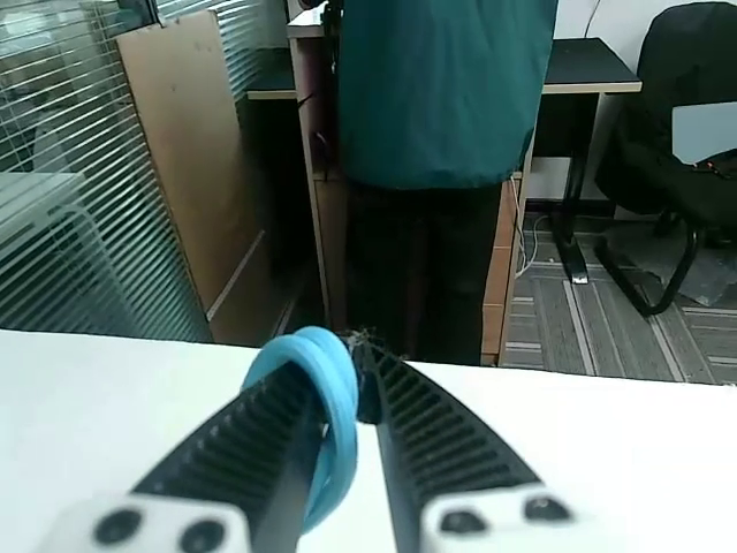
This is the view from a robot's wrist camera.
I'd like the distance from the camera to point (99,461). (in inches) 19.5 in
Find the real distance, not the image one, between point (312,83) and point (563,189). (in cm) 146.2 cm
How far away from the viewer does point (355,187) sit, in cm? 108.0 cm
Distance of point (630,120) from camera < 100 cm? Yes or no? no
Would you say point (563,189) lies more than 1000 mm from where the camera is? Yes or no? yes
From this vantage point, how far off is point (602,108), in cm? 202.3 cm
